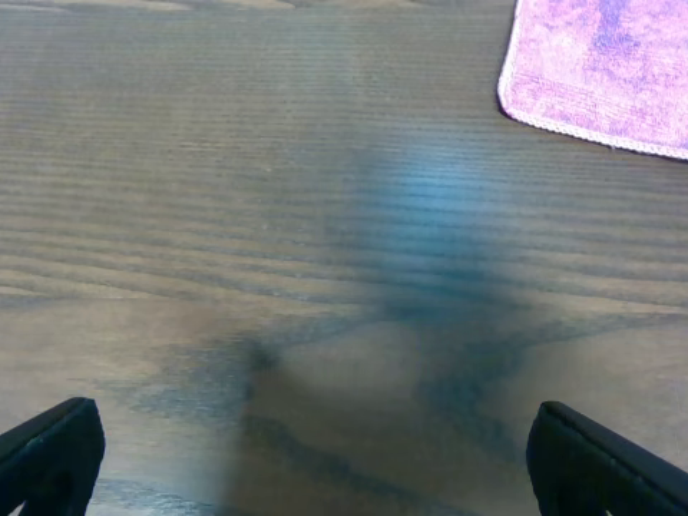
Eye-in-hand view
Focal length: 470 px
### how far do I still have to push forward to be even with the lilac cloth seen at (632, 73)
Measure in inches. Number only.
6.8

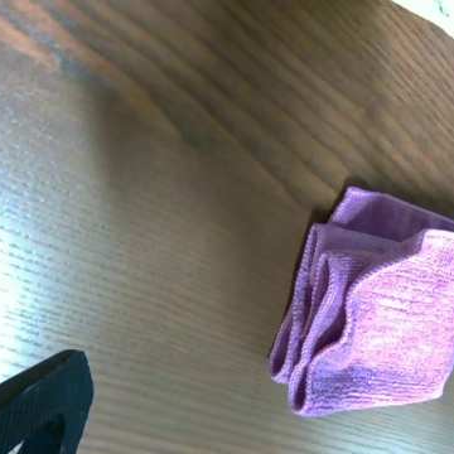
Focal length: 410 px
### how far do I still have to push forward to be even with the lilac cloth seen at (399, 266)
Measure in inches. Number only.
4.8

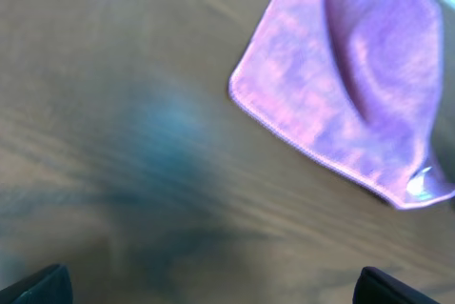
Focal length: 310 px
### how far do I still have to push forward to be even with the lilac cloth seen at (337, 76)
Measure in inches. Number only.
9.7

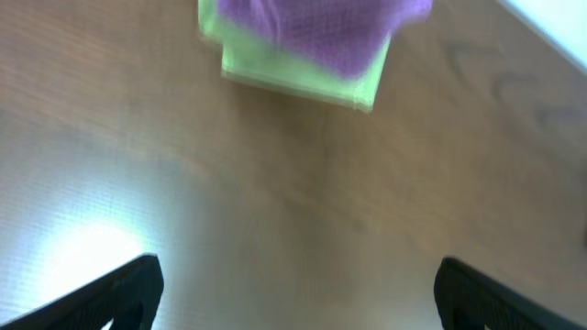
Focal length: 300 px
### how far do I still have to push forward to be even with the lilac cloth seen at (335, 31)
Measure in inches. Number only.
7.0

